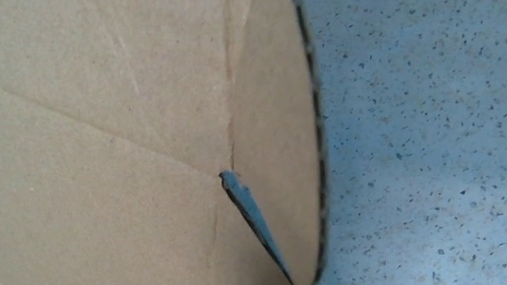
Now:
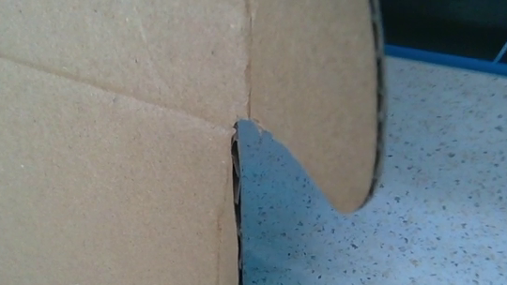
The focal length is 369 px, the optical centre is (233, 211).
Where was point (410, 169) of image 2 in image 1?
[372, 34]
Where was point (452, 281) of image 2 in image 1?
[423, 130]
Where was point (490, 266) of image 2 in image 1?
[460, 108]
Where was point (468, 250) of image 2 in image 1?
[437, 98]
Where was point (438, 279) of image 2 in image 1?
[410, 131]
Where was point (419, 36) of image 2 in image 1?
out of view
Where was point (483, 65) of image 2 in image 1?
out of view
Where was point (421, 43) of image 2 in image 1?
out of view
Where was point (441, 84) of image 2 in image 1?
out of view
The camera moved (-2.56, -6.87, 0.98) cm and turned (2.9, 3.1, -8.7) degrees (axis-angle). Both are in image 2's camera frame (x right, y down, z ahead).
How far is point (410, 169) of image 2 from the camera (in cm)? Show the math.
In image 1: (372, 34)
Lens distortion: small
Corrected for the turn = (372, 34) rotated by (-2.9, -3.1, 8.7) degrees = (370, 80)
Shift in y = 80 − 169 = -89 px
Pixels from centre = 80 − 211 = -131 px
Depth = (focal length × move down − pixels from centre × move ahead) / shift = (369 × (-6.87) − (-131) × 0.98) / (-89) = (-2535.03 − (-128.38)) / (-89) = -2406.65 / (-89) = 27.0 cm
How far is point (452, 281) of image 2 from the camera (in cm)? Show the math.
In image 1: (423, 130)
Lens distortion: small
Corrected for the turn = (423, 130) rotated by (-2.9, -3.1, 8.7) degrees = (405, 178)
Shift in y = 178 − 281 = -103 px
Pixels from centre = 178 − 211 = -33 px
Depth = (focal length × move down − pixels from centre × move ahead) / shift = (369 × (-6.87) − (-33) × 0.98) / (-103) = (-2535.03 − (-32.34)) / (-103) = -2502.69 / (-103) = 24.3 cm
